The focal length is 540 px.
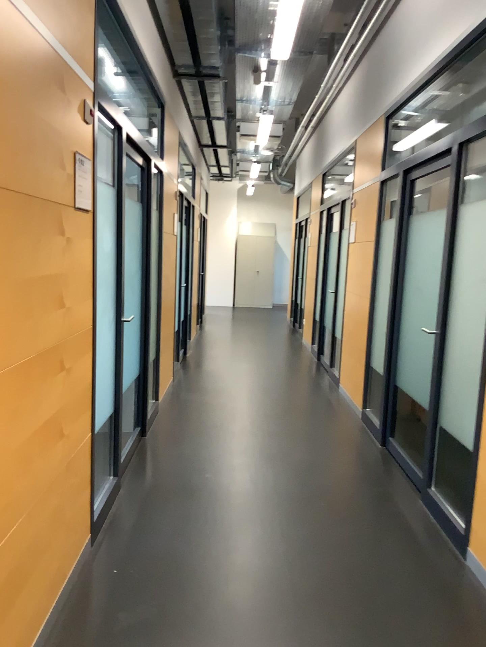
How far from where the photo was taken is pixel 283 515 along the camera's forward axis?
293 centimetres

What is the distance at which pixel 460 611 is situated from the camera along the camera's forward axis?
87.4 inches

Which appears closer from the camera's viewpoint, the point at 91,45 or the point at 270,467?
the point at 91,45

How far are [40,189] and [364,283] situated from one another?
137 inches

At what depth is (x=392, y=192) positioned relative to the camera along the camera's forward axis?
4.10 meters

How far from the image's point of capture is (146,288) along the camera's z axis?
399 centimetres

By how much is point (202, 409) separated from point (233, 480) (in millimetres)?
1441

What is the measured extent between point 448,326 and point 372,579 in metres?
1.38

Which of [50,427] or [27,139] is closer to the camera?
[27,139]

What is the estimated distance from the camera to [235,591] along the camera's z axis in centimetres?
226

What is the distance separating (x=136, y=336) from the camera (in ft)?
12.7

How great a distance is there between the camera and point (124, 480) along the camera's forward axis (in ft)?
10.8

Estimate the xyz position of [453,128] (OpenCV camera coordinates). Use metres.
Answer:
(1.15, -1.06, 2.96)

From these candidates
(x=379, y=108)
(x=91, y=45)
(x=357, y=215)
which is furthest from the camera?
(x=357, y=215)

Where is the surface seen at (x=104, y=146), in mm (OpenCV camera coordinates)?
(-658, -822, 2521)

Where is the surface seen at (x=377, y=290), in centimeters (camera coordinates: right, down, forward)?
(110, -26, 445)

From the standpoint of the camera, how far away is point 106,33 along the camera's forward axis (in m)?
2.49

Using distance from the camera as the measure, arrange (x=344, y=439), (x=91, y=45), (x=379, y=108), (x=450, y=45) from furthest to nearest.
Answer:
(x=379, y=108) > (x=344, y=439) > (x=450, y=45) > (x=91, y=45)

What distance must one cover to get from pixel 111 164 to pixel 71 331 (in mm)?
1077

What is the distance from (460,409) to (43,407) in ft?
6.79

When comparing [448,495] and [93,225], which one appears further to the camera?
[448,495]

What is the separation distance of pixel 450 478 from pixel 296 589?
1522mm

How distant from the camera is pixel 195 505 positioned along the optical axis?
3.00 meters
